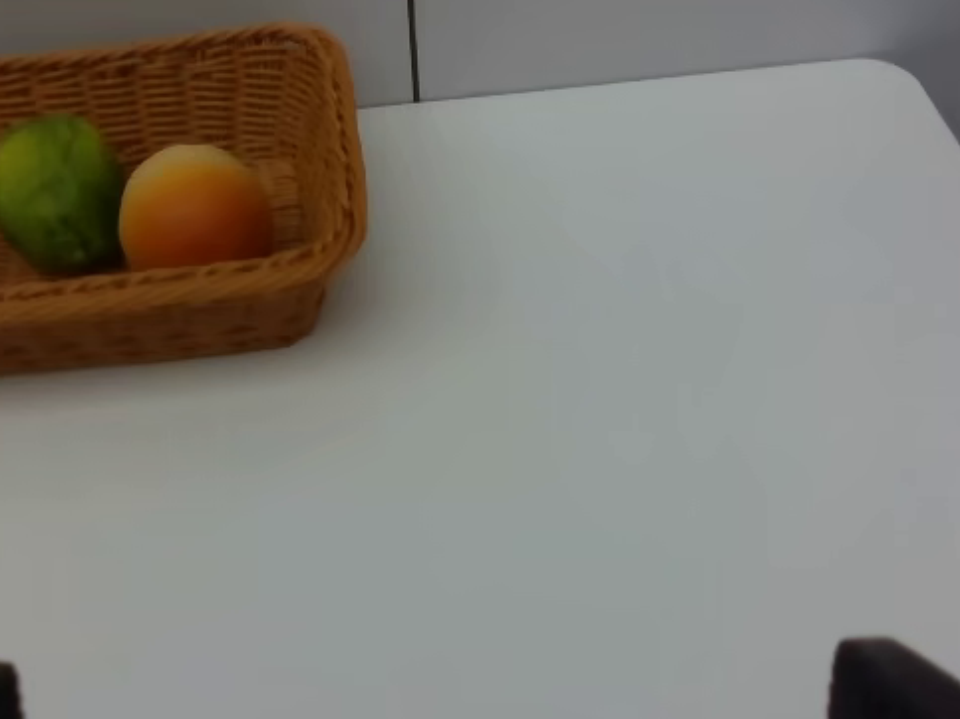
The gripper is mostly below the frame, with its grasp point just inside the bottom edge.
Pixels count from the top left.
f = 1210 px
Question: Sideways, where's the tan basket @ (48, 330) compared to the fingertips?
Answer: 5.3 inches to the left

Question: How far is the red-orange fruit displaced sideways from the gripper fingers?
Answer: 2.9 inches to the left

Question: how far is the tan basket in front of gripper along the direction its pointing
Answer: 15.4 inches

